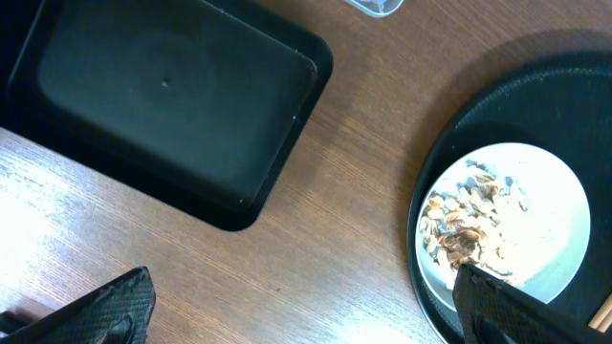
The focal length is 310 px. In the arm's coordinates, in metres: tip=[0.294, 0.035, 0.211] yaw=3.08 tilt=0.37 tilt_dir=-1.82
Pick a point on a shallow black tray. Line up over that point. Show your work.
Shallow black tray: pixel (163, 96)
Spot straight below the gripper: (289, 185)
Error right in the image ≈ -0.123 m
Error up in the image ≈ 0.088 m
Image right, in the arm's axes = (cos(yaw), sin(yaw)) = (cos(3.08), sin(3.08)) = (-0.998, 0.062)
Image up, in the arm's axes = (-sin(yaw), cos(yaw)) = (-0.062, -0.998)
Move = error right × image right + error up × image up = -0.123 × (-0.998, 0.062) + 0.088 × (-0.062, -0.998) = (0.117, -0.095) m
Target = tip + move = (0.294, 0.035) + (0.117, -0.095) = (0.411, -0.060) m
Distance to move = √(0.117² + (-0.095)²) = 0.151 m
Lined up before moving (within 0.02 m)? 0.151 ≥ 0.02, so no
